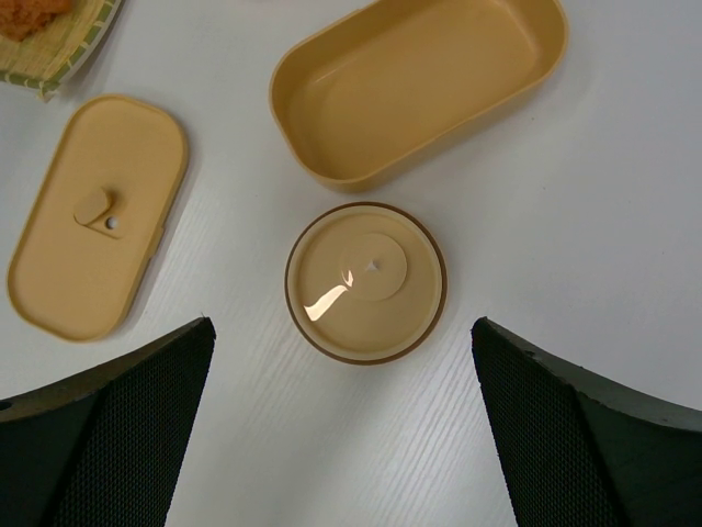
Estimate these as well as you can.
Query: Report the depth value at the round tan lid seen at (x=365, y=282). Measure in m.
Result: 0.293 m
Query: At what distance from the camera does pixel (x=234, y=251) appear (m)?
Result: 0.317 m
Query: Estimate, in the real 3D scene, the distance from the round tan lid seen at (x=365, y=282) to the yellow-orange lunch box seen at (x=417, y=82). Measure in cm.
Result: 14.9 cm
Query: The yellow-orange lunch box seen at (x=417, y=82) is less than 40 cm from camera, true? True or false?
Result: true
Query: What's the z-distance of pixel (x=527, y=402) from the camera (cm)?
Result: 10.5 cm
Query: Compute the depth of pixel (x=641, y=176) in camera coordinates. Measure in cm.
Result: 28.9 cm
